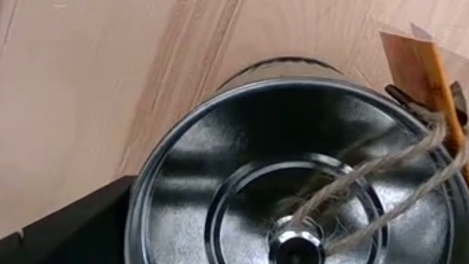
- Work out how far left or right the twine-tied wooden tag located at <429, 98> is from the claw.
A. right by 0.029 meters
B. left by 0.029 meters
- A
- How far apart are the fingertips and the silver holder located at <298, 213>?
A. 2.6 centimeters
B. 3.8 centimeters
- A
